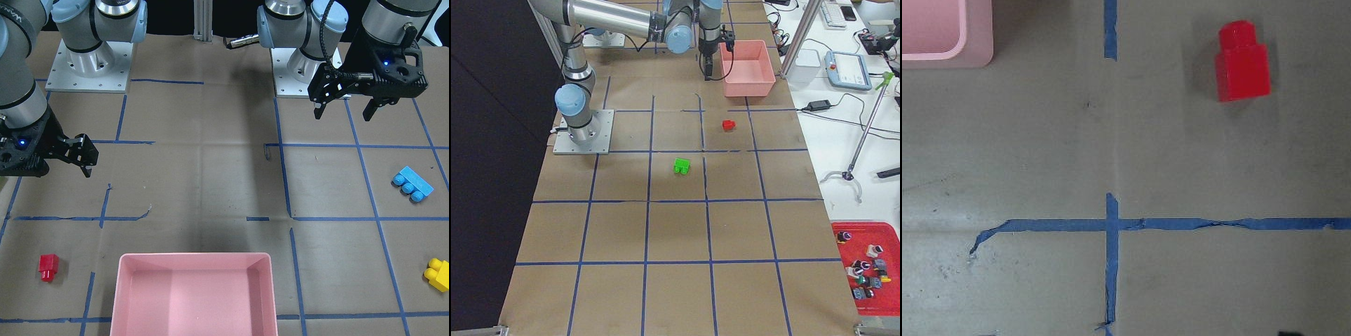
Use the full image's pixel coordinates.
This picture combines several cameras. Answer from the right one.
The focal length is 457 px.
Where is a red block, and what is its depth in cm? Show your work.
Location: (1242, 62)
Edges: (1238, 20), (1245, 99)
Size in the image = √((1245 − 1238)² + (99 − 20)²) = 79 px
Real size ≈ 5.8 cm
Depth = focal length × real size / size in the image = 457 × 5.8 / 79 = 33.6 cm
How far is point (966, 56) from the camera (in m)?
0.288
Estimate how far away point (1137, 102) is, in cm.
36.5
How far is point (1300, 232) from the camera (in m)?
0.376
